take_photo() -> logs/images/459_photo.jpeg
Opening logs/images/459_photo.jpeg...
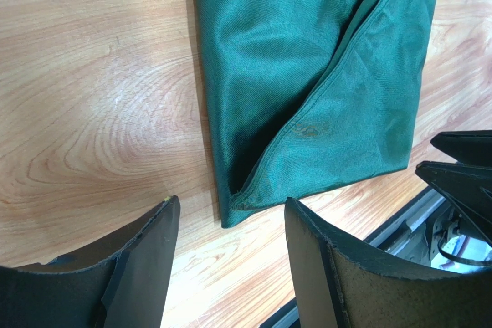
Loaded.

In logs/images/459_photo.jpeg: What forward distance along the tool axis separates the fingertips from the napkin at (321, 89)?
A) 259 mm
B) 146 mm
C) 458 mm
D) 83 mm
D
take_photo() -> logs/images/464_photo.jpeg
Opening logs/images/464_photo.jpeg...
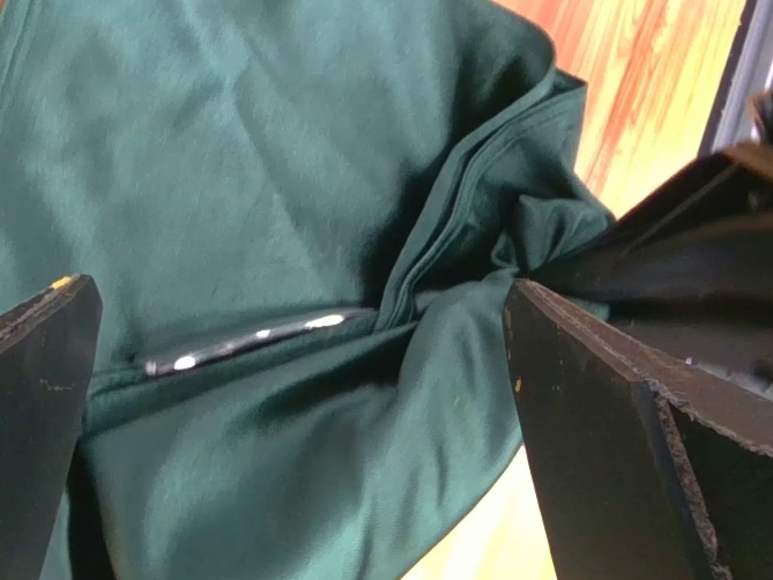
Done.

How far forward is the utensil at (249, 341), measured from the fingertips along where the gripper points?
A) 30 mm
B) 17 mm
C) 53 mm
A
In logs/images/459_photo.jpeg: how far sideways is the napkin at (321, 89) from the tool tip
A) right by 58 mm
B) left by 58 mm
A
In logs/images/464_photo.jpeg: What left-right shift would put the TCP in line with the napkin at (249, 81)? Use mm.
left by 16 mm
